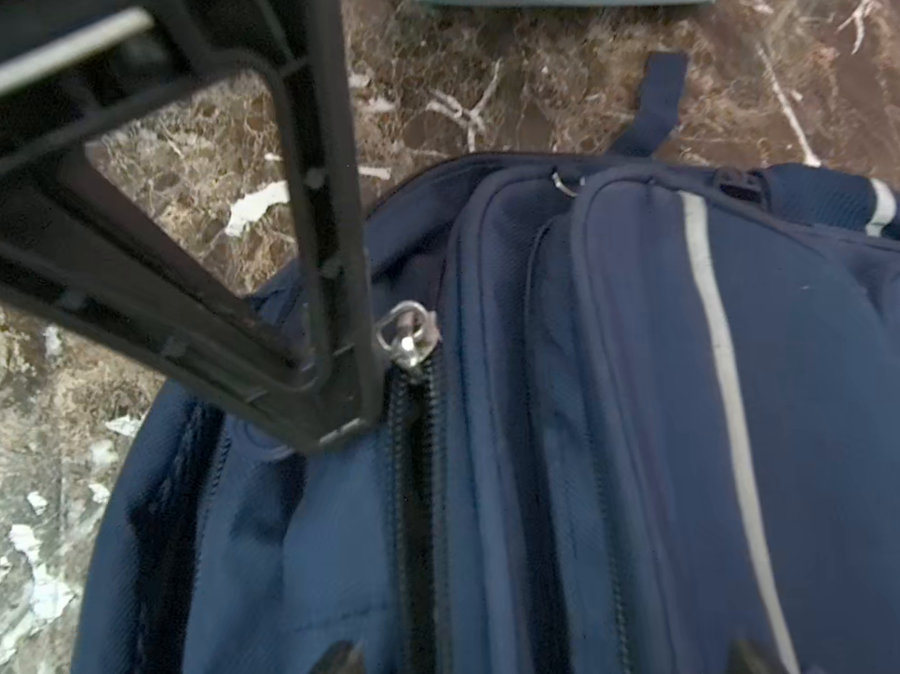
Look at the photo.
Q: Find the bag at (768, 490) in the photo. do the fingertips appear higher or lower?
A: lower
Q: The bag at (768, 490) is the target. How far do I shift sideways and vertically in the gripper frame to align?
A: right by 6 cm; down by 3 cm
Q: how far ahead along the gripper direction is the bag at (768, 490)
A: roughly 6 cm
